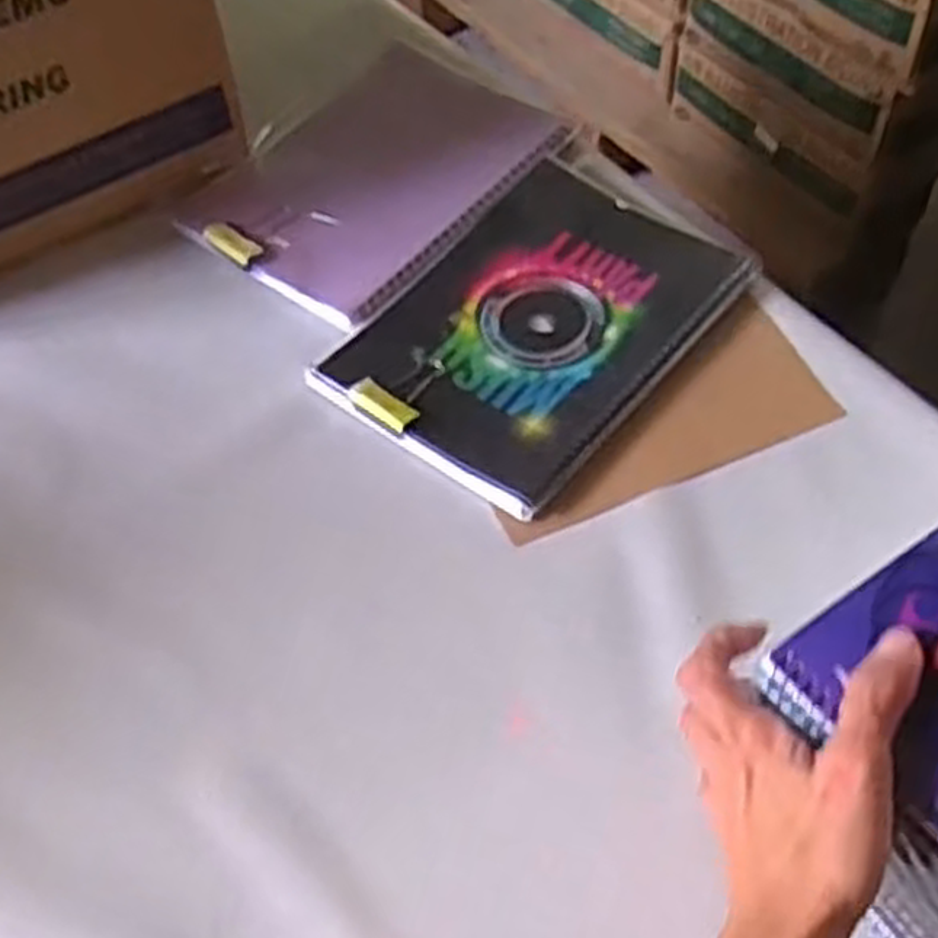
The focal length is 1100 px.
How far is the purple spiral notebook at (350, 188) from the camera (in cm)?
68.0
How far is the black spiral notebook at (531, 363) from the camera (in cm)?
61.5
